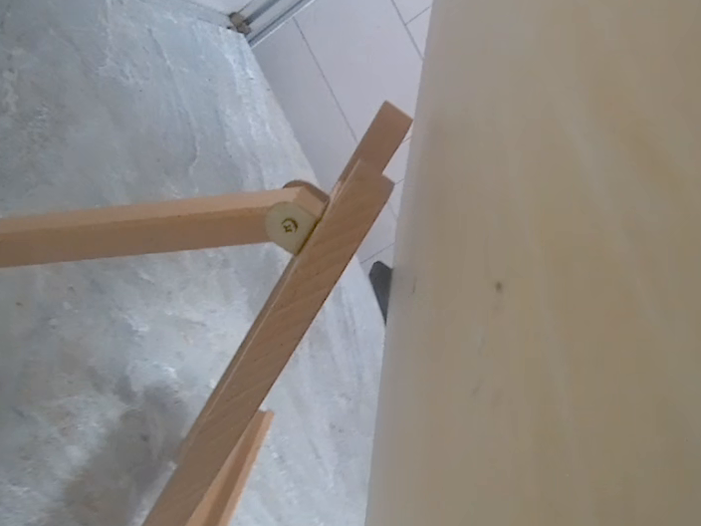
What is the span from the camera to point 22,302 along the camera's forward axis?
15.97 inches

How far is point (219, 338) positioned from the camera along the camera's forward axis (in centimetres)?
52.4

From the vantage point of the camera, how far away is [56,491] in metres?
0.37

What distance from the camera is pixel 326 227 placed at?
0.824 feet

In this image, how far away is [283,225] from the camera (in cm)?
25.8

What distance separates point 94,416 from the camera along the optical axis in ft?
1.34

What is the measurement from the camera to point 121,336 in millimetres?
451

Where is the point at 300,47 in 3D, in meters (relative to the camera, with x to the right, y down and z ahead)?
(-0.053, -0.240, 0.814)

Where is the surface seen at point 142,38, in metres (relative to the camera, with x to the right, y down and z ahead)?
(-0.177, -0.186, 0.628)

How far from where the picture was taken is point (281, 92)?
82.7cm

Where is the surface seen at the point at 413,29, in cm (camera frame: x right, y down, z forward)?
(7.9, -25.5, 77.7)

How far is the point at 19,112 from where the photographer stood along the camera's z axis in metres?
0.47
